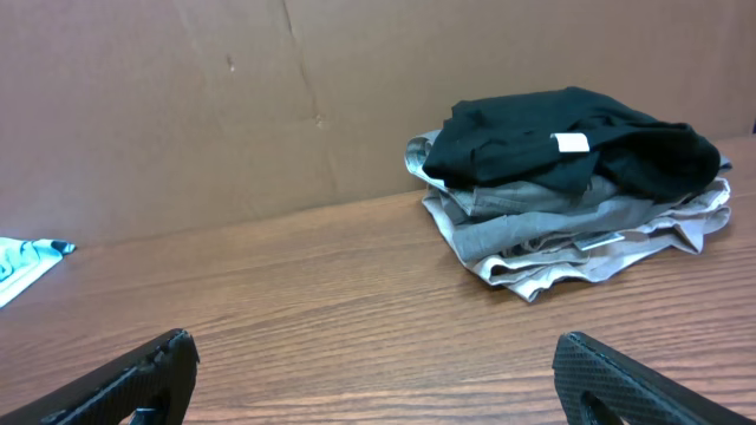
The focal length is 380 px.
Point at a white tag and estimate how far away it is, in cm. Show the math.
Pixel: (573, 141)
Opposite edges: (558, 142), (587, 142)
Size in the image = 587 - 558 = 29 px
Actual size ≈ 2.6 cm
Distance from the camera = focal length · actual size / size in the image = 380 · 2.6 / 29 = 34.1 cm
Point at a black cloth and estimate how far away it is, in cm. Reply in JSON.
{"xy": [494, 149], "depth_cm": 37.0}
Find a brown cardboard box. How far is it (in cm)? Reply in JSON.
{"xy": [201, 113], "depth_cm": 58.6}
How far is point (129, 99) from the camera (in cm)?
57.8
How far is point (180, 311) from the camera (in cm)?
45.7
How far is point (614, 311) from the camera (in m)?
0.33
